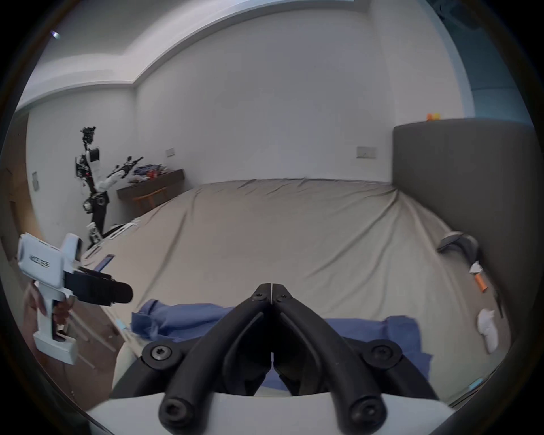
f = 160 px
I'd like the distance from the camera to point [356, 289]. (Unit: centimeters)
It's 33.0 cm away.
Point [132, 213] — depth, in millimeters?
It's roughly 1580 mm from the lens.
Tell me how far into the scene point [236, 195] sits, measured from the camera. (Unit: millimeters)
Point [236, 195] sits about 1149 mm away.
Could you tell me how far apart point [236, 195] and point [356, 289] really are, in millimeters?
Looks like 998 mm.
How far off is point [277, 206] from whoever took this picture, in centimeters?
Approximately 86.9 cm.
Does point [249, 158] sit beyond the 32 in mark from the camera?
yes
